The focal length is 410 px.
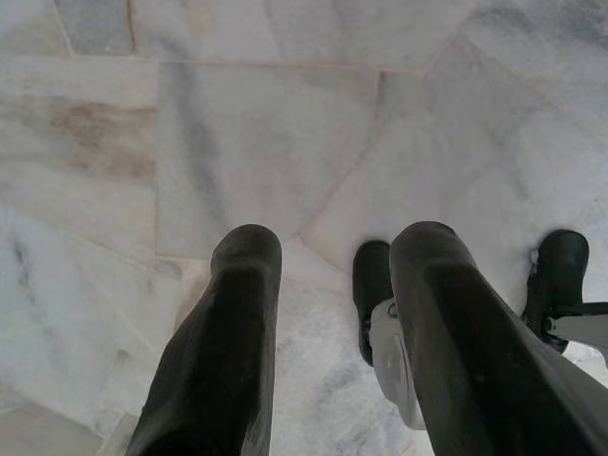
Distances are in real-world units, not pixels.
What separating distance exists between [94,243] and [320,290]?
1.247ft

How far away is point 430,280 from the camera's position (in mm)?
78

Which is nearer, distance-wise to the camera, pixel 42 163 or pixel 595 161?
pixel 595 161

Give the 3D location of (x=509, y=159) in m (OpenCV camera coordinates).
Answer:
(0.305, -0.102, 0.592)

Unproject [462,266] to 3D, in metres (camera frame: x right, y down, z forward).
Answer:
(0.031, 0.008, 0.078)

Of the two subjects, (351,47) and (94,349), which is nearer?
(351,47)

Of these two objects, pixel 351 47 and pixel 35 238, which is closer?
pixel 351 47

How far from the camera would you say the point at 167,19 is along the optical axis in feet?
2.029

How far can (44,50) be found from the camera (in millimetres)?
644

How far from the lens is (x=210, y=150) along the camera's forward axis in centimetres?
62.9

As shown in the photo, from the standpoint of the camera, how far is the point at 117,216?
655 millimetres

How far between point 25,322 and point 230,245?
0.774m

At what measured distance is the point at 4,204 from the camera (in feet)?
2.218

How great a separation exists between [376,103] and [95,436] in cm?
73.0

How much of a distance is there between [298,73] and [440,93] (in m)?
0.216

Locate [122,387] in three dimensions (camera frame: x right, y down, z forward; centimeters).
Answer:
(-30.8, 27.1, 68.4)

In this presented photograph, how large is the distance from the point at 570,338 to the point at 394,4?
51.7 centimetres

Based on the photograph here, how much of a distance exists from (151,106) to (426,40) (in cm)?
43.4

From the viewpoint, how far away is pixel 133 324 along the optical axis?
67.1 cm

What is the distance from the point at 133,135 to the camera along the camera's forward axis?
2.101ft

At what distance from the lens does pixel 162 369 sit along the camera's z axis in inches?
2.76
